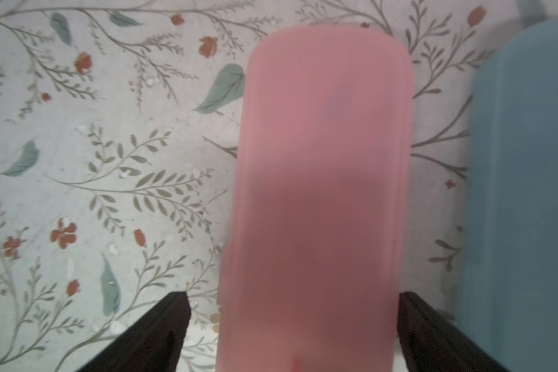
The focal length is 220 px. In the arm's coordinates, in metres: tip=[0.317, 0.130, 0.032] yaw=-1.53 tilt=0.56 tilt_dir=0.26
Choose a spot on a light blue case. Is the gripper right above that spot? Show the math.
Light blue case: at (536, 293)
Going straight down, the gripper lands at: (296, 294)
Gap right in the picture ≈ 0.105 m
Gap up in the picture ≈ 0.006 m
Picture right, in the arm's axes = (cos(yaw), sin(yaw)) = (cos(-1.53), sin(-1.53)) = (0.041, -0.999)
Picture up, in the arm's axes = (-sin(yaw), cos(yaw)) = (0.999, 0.041)
Move = gap right × picture right + gap up × picture up = 0.105 × (0.041, -0.999) + 0.006 × (0.999, 0.041) = (0.010, -0.105) m
New position = tip + move = (0.317, 0.130) + (0.010, -0.105) = (0.327, 0.025) m
Distance to move = √(0.010² + (-0.105)²) = 0.105 m
Lined up (within 0.02 m)? 0.105 ≥ 0.02, so no
